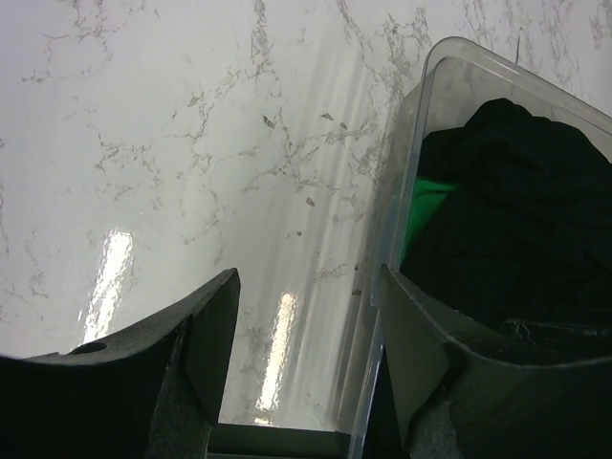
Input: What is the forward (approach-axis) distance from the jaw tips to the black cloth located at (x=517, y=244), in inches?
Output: 5.3 in along the approach axis.
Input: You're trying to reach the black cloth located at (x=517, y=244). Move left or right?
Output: Right for the black cloth located at (x=517, y=244).
